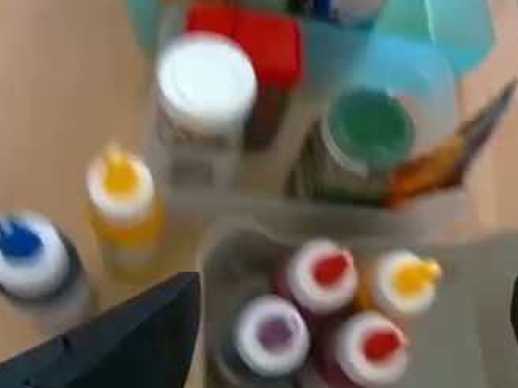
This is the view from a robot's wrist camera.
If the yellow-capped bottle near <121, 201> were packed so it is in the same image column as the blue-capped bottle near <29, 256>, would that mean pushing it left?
yes
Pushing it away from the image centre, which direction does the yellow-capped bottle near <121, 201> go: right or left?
left
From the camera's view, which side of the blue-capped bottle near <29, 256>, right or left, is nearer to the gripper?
right
